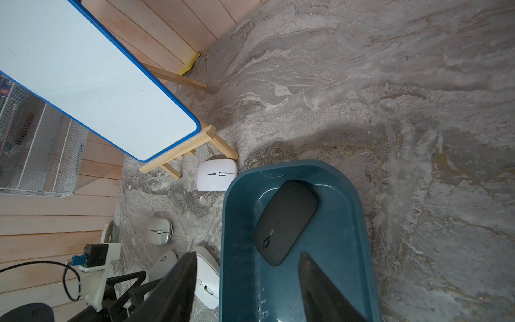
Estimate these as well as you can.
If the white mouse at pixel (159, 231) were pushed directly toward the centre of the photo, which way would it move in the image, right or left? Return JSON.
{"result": "right"}
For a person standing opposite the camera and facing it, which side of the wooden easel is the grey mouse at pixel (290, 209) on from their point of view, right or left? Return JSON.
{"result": "left"}
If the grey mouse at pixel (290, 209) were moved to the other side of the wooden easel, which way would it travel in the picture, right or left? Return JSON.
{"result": "left"}
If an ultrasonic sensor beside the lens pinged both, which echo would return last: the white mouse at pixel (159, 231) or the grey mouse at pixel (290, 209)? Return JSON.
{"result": "the white mouse"}
